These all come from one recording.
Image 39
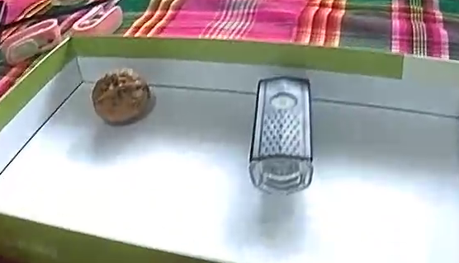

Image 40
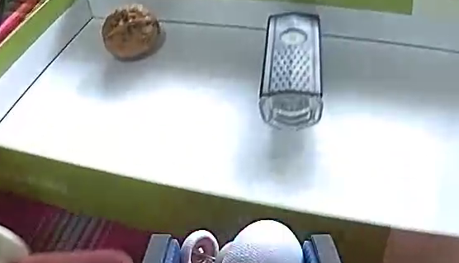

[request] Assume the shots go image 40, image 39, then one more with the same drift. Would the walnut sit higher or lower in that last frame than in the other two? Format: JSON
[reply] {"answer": "lower"}
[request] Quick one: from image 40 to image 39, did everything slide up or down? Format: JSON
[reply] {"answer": "down"}
